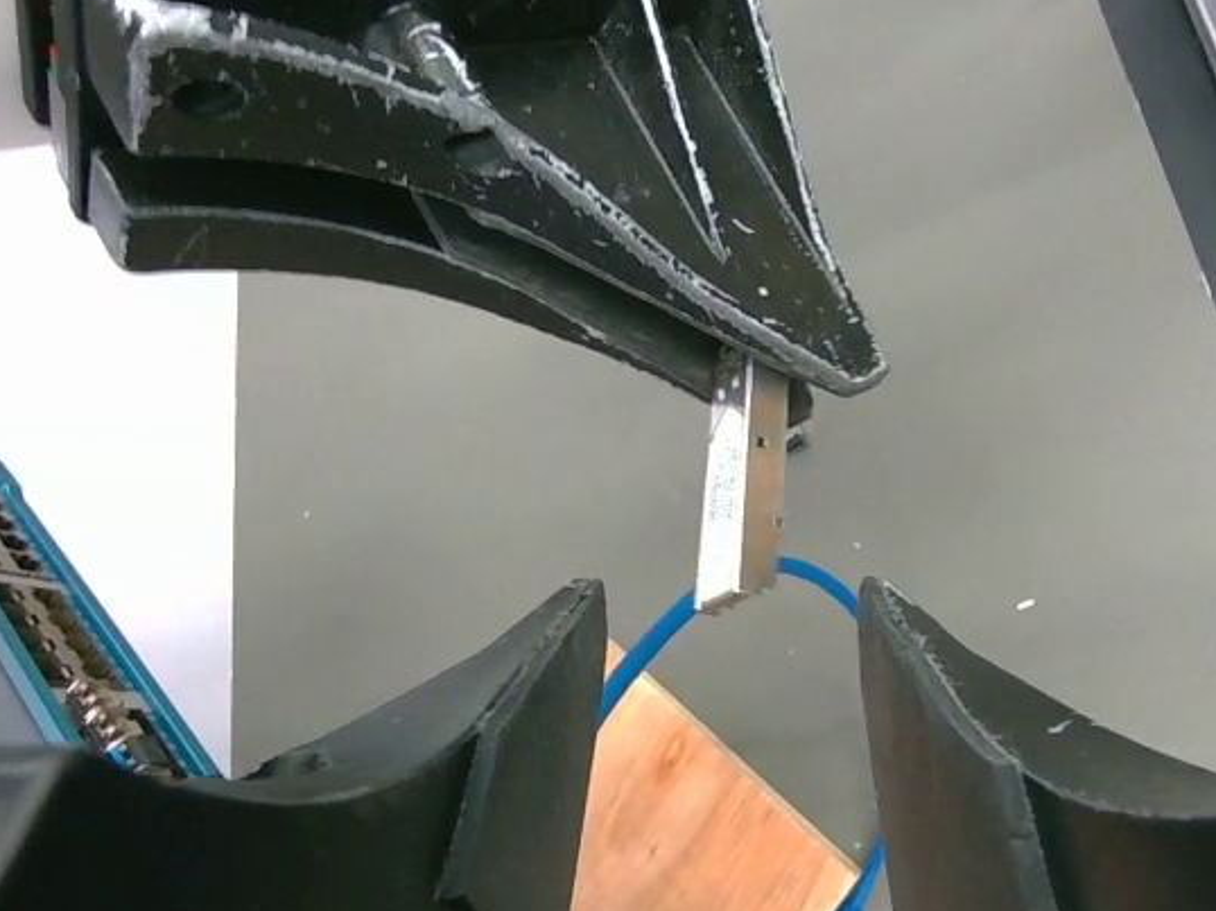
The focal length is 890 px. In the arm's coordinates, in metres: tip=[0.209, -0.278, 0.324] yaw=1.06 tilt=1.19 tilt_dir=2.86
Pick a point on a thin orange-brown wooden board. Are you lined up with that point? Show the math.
Thin orange-brown wooden board: pixel (708, 885)
Spot straight below the gripper: (729, 603)
Offset right in the image ≈ -0.179 m
Offset up in the image ≈ -0.098 m
Image right, in the arm's axes = (cos(yaw), sin(yaw)) = (cos(1.06), sin(1.06)) = (0.489, 0.872)
Image up, in the arm's axes = (-sin(yaw), cos(yaw)) = (-0.872, 0.489)
Move = offset right × image right + offset up × image up = -0.179 × (0.489, 0.872) + (-0.098) × (-0.872, 0.489) = (-0.002, -0.204) m
Target = tip + move = (0.209, -0.278) + (-0.002, -0.204) = (0.207, -0.482) m
Distance to move = √((-0.002)² + (-0.204)²) = 0.204 m
Lined up (within 0.02 m)? 0.204 ≥ 0.02, so no
